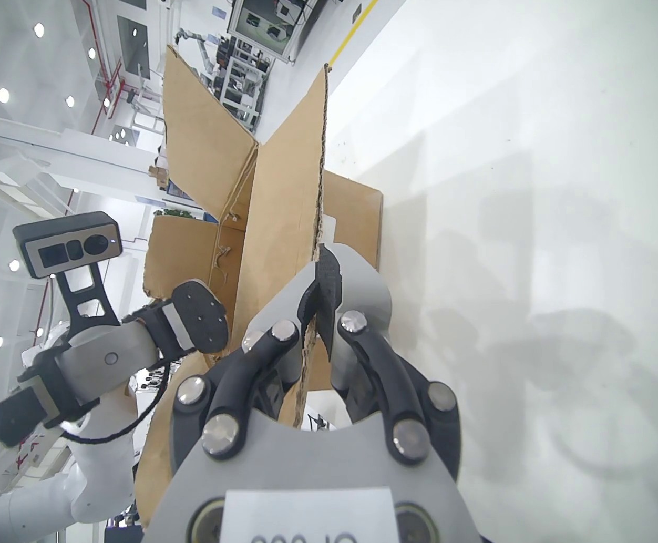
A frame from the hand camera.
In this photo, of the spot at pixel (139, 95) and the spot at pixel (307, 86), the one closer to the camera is the spot at pixel (307, 86).
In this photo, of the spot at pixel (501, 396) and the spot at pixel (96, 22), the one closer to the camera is the spot at pixel (501, 396).
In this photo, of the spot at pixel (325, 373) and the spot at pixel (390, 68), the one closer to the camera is the spot at pixel (325, 373).
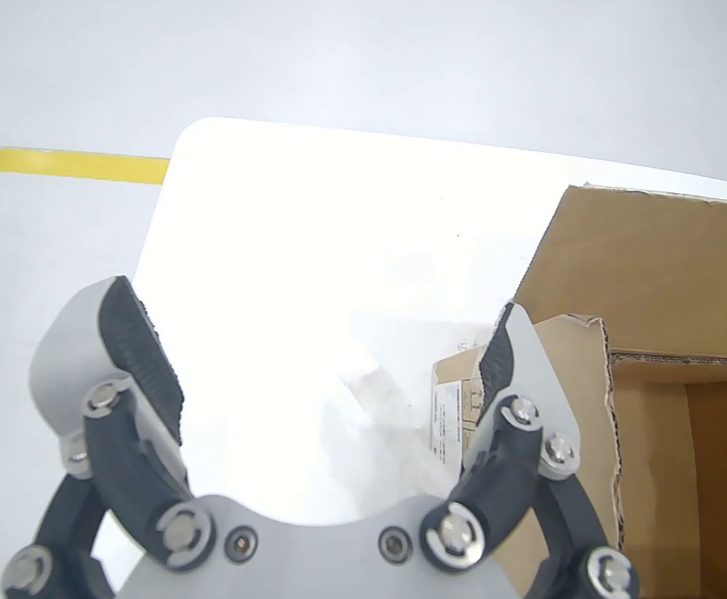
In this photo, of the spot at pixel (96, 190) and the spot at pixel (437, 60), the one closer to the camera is the spot at pixel (96, 190).
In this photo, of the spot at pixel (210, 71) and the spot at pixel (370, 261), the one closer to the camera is the spot at pixel (370, 261).
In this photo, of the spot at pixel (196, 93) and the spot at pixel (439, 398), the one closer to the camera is the spot at pixel (439, 398).
